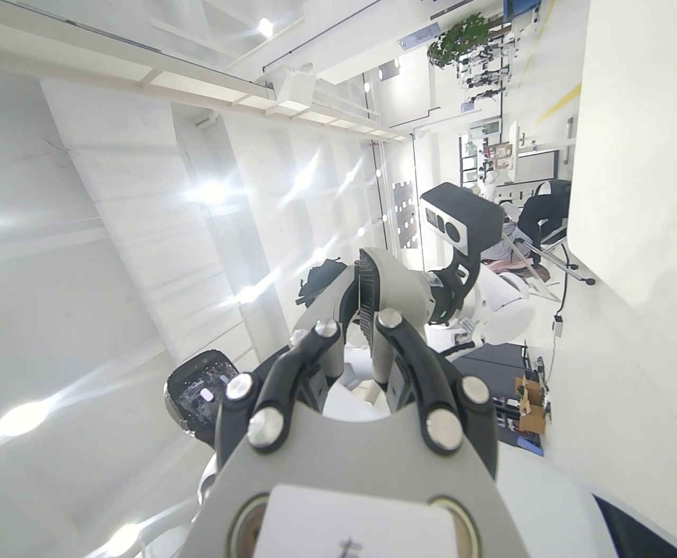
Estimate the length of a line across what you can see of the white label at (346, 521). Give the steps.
Actual span ≈ 3.6 cm
Edge pixels: (263, 521), (453, 521)
Apparent span = 453 - 263 = 190 px
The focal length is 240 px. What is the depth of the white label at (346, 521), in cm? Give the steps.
Depth = focal length * actual span / apparent span = 240 * 3.6 / 190 = 4.5 cm
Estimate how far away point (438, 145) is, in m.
7.125
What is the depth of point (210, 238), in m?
4.652
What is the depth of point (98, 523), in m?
3.433
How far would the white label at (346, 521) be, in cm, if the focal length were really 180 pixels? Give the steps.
Depth = focal length * actual span / apparent span = 180 * 3.6 / 190 = 3.4 cm
